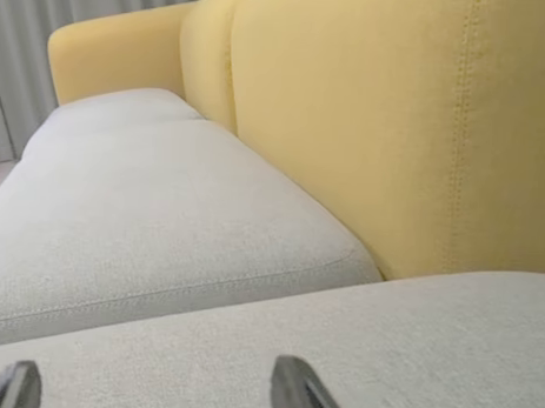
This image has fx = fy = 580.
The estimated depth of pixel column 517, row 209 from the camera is 24.5 inches.
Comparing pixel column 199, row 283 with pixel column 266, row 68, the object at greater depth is pixel column 266, row 68.
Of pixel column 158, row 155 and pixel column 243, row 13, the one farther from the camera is pixel column 243, row 13.
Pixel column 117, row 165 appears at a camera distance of 41.6 inches.
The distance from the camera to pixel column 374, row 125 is 28.8 inches.
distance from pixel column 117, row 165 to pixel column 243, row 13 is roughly 23.7 inches
